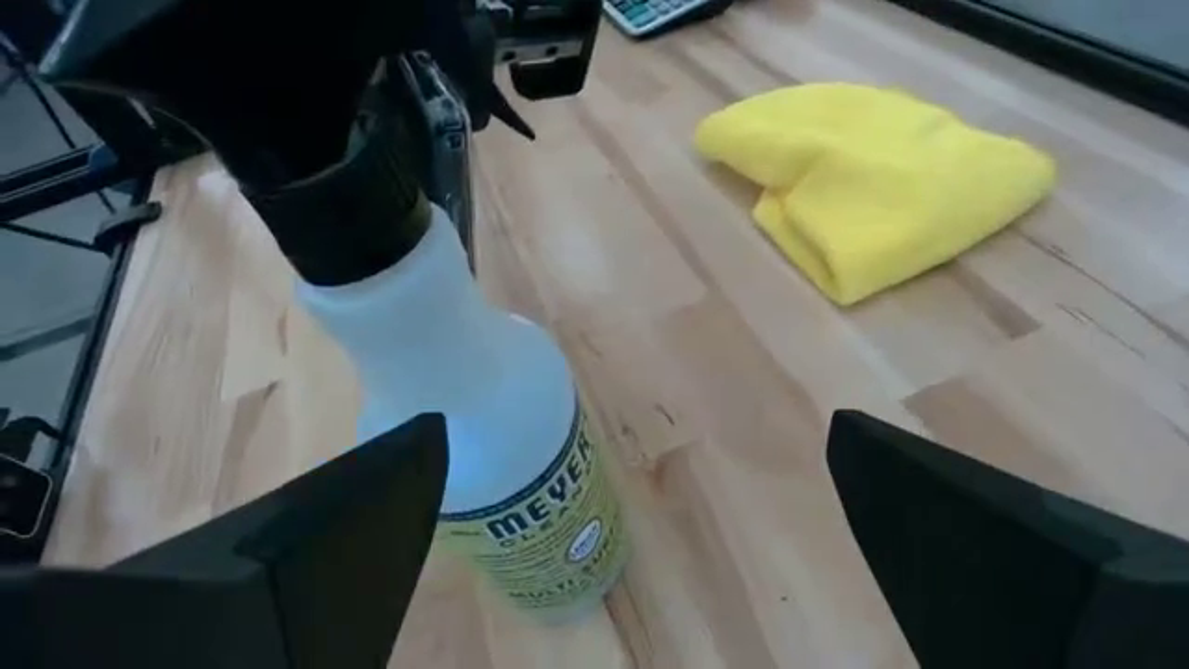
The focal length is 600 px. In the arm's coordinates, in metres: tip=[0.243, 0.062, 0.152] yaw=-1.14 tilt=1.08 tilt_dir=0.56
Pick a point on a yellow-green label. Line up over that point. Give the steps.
Yellow-green label: at (532, 545)
Where the gripper would land: (720, 651)
Offset right in the image ~ -0.053 m
Offset up in the image ~ 0.017 m
Image right, in the arm's axes = (cos(yaw), sin(yaw)) = (cos(-1.14), sin(-1.14)) = (0.418, -0.909)
Image up, in the arm's axes = (-sin(yaw), cos(yaw)) = (0.909, 0.418)
Move = offset right * image right + offset up * image up = -0.053 * (0.418, -0.909) + 0.017 * (0.909, 0.418) = (-0.007, 0.055) m
Goal = tip + move = (0.243, 0.062) + (-0.007, 0.055) = (0.236, 0.117) m
Distance to move = sqrt((-0.007)**2 + 0.055**2) = 0.055 m
Lined up before moving (within 0.02 m)? 0.055 >= 0.02, so no
